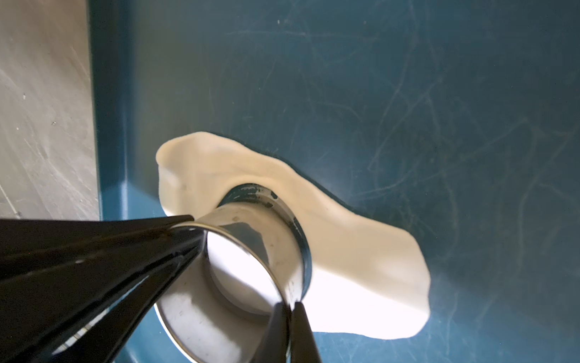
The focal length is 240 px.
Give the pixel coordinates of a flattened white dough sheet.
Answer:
(361, 259)

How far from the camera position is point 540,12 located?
71 mm

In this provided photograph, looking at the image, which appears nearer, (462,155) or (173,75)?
(462,155)

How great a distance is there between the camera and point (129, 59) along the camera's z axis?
0.123 meters

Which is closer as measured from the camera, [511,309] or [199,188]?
[511,309]

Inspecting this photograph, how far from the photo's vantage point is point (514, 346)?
0.099 metres

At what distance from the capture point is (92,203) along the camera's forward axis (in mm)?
174

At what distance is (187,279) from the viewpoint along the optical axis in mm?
133

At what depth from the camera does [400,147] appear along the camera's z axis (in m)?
0.092

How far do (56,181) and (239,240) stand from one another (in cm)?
17.9

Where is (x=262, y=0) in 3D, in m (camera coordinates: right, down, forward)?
(-0.011, -0.067, 0.094)

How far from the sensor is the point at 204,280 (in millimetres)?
140

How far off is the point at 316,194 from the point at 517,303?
3.34 inches

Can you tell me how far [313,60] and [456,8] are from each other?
0.047m

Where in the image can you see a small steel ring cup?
(254, 255)

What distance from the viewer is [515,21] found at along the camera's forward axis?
7.3 cm

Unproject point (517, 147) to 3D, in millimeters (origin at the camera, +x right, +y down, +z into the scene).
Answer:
(75, -10, 81)

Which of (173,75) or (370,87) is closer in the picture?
(370,87)

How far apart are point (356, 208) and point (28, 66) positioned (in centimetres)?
22.8
